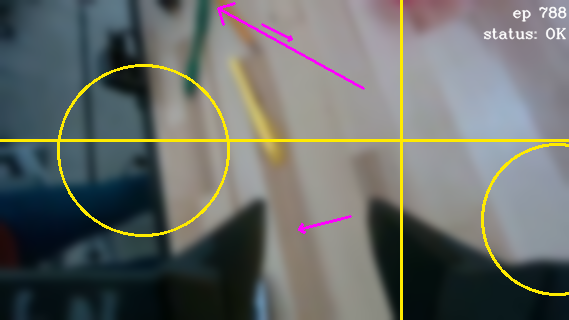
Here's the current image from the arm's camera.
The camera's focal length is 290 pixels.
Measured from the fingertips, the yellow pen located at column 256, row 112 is 20.7 centimetres away.
